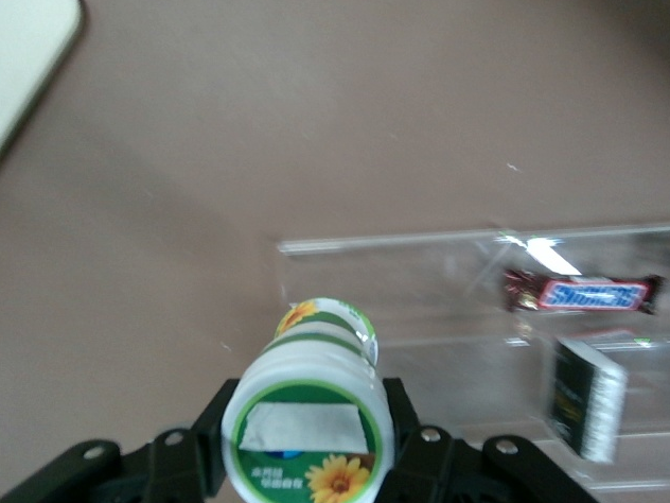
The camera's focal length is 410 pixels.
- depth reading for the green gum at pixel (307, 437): 0.122 m
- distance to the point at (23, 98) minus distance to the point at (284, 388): 0.277 m
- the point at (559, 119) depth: 0.402 m
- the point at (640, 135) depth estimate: 0.404 m
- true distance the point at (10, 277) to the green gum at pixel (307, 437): 0.449 m
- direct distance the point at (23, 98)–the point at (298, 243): 0.302 m
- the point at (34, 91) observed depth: 0.399 m
